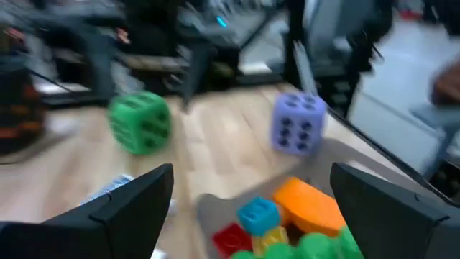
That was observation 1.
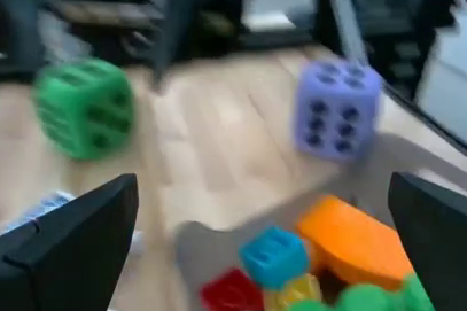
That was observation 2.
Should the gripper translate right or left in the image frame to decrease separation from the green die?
Left
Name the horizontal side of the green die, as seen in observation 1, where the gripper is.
Right
